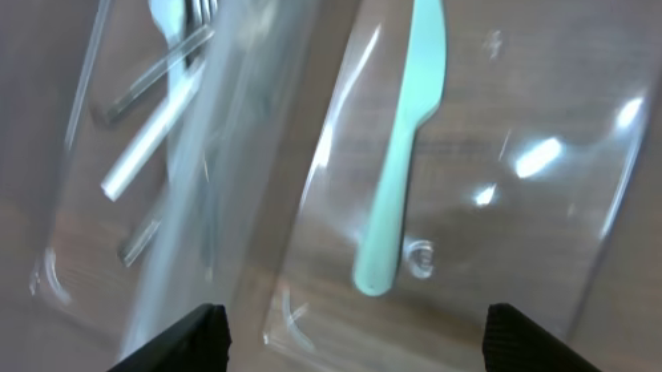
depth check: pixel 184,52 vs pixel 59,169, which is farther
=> pixel 59,169
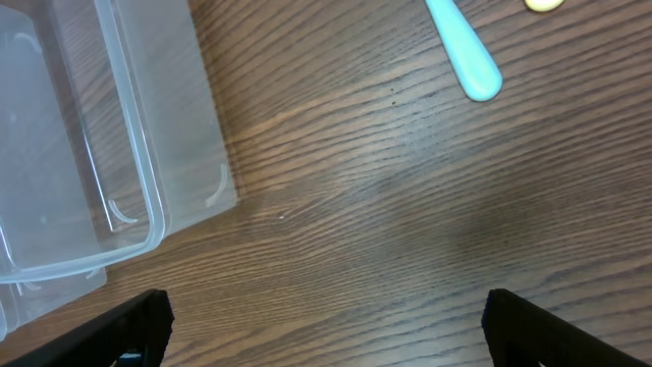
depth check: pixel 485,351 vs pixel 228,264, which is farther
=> pixel 228,264
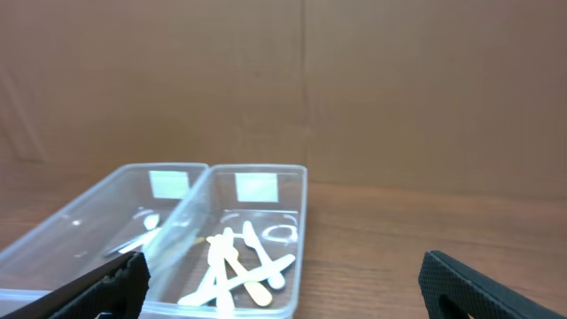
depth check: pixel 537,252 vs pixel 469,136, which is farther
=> pixel 469,136
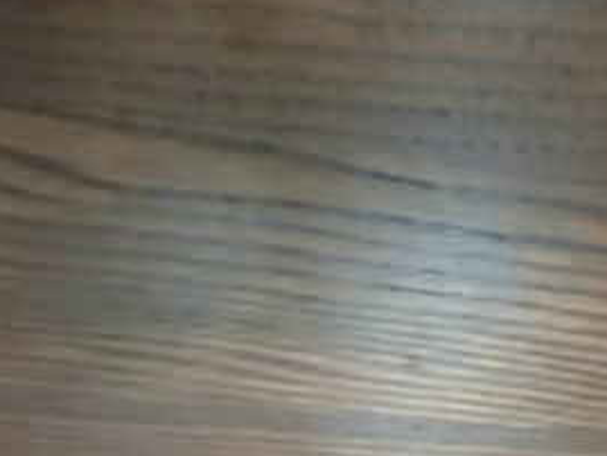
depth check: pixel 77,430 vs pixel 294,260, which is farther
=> pixel 77,430
